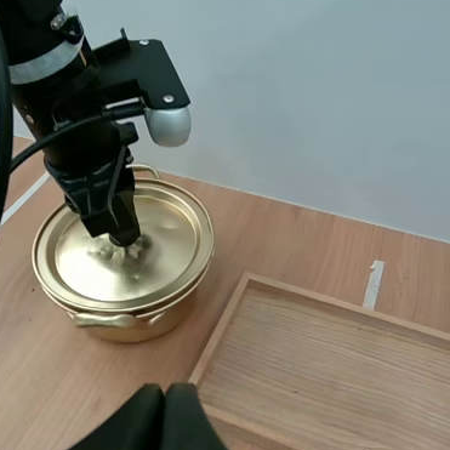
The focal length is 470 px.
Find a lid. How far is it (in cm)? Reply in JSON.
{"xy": [89, 273], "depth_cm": 43.1}
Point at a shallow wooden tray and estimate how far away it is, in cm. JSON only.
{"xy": [393, 405], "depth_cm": 41.2}
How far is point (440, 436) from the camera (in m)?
0.394
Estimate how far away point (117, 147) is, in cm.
35.2
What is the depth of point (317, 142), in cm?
52.4
